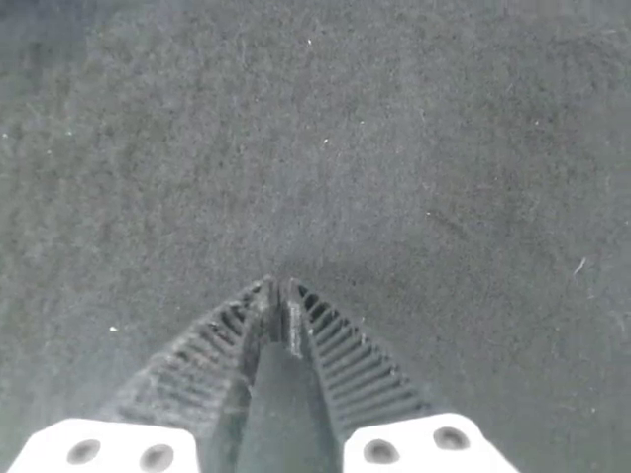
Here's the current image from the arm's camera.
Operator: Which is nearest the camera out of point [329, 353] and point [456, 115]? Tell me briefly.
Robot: Looks like point [329, 353].
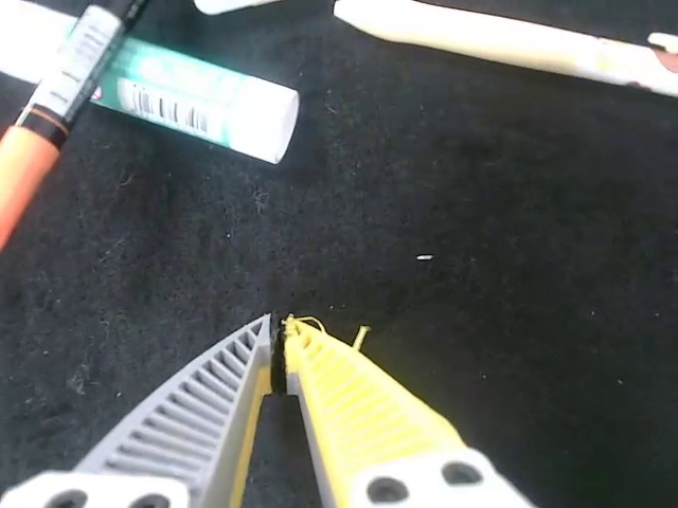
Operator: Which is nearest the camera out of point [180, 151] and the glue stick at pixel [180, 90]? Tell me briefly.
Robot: Looks like the glue stick at pixel [180, 90].
